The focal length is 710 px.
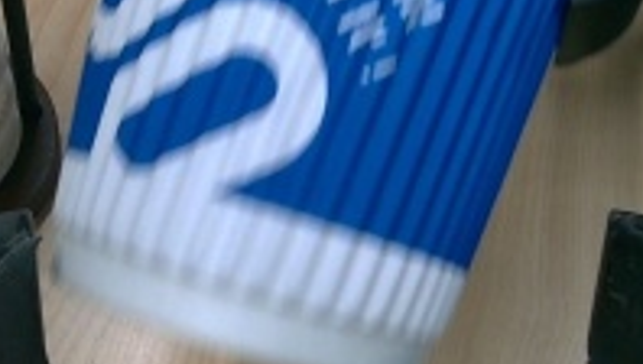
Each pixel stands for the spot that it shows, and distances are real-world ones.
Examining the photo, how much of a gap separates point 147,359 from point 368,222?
0.13m

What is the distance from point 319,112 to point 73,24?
0.749 feet

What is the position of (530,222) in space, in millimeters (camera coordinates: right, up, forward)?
(72, -15, 256)

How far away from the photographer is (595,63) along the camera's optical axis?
1.057ft

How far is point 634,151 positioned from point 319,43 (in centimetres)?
24.0

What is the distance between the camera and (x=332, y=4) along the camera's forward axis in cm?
8.2

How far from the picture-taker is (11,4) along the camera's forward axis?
0.19 m

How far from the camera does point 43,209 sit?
221 mm

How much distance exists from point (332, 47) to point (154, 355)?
0.14 meters

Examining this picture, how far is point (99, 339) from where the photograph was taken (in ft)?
0.65

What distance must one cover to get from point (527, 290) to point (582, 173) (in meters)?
0.06

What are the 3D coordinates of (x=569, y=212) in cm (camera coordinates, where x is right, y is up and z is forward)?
(8.8, -1.1, 26.3)

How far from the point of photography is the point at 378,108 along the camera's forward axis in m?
0.08

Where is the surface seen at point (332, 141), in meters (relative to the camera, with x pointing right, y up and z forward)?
(0.001, 0.005, 0.083)

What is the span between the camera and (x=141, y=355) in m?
0.20

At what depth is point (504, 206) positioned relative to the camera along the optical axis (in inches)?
10.21

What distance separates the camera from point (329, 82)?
83 millimetres
